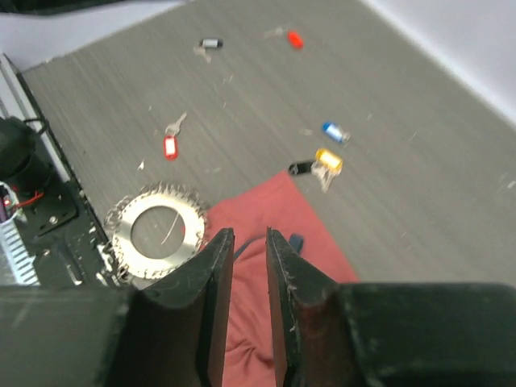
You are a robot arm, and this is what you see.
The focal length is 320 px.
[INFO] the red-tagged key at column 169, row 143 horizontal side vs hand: left
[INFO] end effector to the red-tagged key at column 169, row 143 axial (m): 0.343
